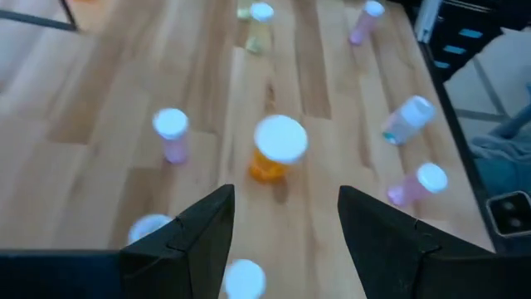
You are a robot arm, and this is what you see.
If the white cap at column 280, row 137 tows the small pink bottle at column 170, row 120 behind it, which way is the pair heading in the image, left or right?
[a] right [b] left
[a] right
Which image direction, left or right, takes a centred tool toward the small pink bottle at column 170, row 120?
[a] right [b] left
[b] left
